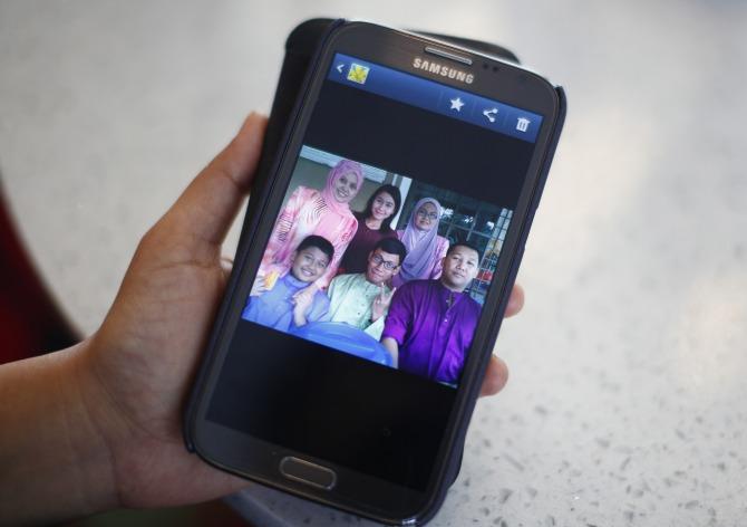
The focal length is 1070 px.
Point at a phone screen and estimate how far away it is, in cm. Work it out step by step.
Location: (377, 271)
Edge pixels: (310, 456), (440, 84)
Span in the image = √((440 − 310)² + (456 − 84)²) = 394 px
Physical span ≈ 12.1 cm
Depth = focal length × physical span / span in the image = 1070 × 12.1 / 394 = 32.9 cm
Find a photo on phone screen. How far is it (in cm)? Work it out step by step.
Location: (378, 266)
Edge pixels: (271, 237), (485, 293)
Span in the image = √((485 − 271)² + (293 − 237)²) = 221 px
Physical span ≈ 6.8 cm
Depth = focal length × physical span / span in the image = 1070 × 6.8 / 221 = 32.9 cm
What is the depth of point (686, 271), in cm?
37.7
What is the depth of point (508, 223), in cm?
33.2
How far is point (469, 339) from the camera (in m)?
0.326
